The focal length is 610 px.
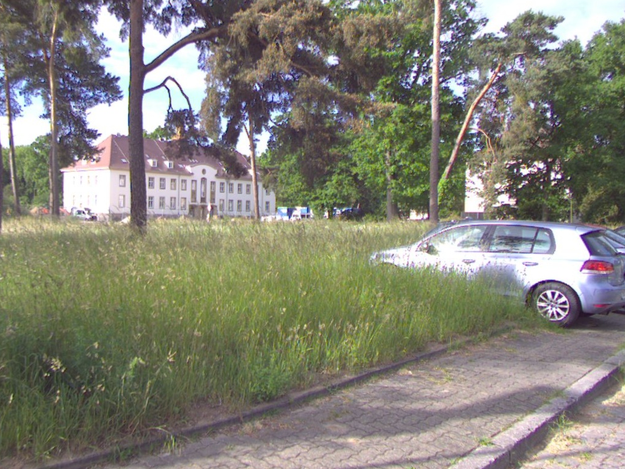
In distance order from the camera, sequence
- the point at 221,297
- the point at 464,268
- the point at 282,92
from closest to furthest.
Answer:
the point at 221,297 → the point at 464,268 → the point at 282,92

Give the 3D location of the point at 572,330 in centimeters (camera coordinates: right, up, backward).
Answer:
(344, -124, -896)

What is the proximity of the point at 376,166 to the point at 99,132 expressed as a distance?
26577 mm

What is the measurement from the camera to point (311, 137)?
1458 cm

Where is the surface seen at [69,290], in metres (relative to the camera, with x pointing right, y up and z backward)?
(-1.82, -0.41, -4.35)

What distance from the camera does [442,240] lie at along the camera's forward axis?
27.8 feet

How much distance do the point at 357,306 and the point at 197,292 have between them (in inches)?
66.9

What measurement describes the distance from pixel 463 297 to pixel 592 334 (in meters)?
1.93

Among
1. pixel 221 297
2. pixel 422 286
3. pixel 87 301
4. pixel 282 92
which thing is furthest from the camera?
pixel 282 92

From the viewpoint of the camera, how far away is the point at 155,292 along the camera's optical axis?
15.8 ft

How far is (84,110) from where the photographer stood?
50.6 metres

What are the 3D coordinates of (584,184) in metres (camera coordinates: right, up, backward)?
(31.77, 5.85, -78.86)

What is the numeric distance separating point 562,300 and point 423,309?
309 centimetres

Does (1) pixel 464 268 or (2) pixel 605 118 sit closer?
(1) pixel 464 268

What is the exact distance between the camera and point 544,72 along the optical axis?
5435 cm

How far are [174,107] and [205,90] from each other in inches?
178

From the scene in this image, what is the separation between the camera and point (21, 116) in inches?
1915

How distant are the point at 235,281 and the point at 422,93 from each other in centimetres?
5557

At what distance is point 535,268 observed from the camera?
9.51 meters

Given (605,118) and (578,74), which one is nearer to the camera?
(578,74)

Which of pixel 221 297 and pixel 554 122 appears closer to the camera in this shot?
pixel 221 297

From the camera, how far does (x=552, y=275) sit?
941 centimetres

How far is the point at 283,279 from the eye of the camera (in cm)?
639
